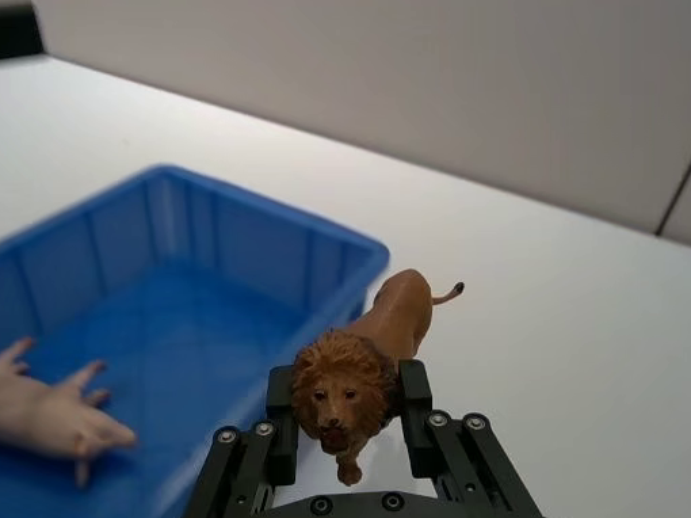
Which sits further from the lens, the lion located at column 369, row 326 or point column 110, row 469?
Point column 110, row 469.
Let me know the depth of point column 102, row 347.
31.1 cm.
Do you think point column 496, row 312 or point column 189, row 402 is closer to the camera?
Point column 189, row 402.
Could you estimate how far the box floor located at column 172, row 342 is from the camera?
32.2 cm.
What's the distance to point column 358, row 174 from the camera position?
52.1 cm.
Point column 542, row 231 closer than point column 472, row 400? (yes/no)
No.
